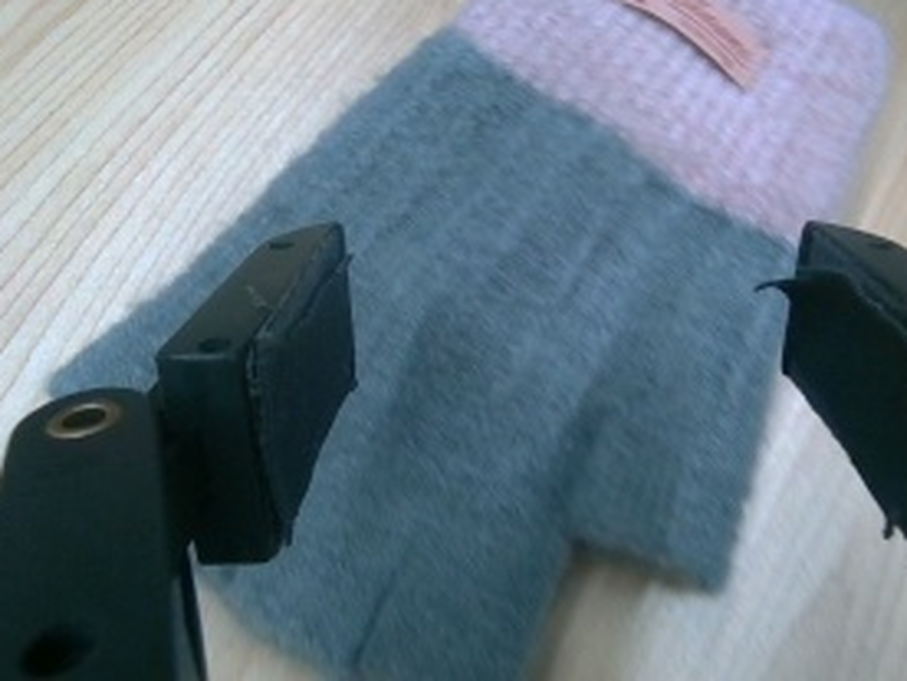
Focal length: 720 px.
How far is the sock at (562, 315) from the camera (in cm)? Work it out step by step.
Real size ≈ 16.3 cm
Opposite edges: (245, 613), (871, 27)
Apparent size = √((871 − 245)² + (613 − 27)²) = 857 px
Distance from the camera = focal length × real size ÷ apparent size = 720 × 16.3 ÷ 857 = 13.7 cm
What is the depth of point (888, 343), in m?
0.080
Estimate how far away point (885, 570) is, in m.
0.140
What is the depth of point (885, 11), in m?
0.198
